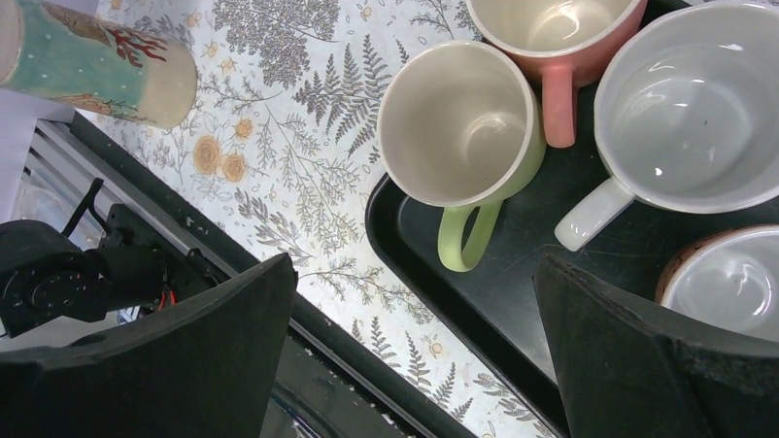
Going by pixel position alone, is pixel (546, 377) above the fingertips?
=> Nope
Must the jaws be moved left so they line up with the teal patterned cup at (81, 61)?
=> Yep
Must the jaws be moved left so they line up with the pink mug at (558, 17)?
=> Nope
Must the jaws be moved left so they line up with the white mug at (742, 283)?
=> Nope
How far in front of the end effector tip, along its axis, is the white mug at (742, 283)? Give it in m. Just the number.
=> 0.037
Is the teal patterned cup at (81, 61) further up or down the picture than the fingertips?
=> Up
